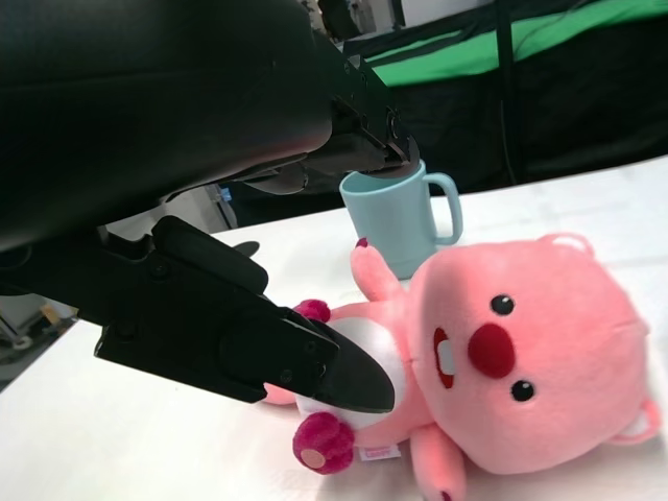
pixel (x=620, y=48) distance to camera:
66 centimeters.
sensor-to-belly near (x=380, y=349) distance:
21 centimeters.
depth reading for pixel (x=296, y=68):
8 centimeters.
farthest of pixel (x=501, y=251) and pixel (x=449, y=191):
Pixel (x=449, y=191).
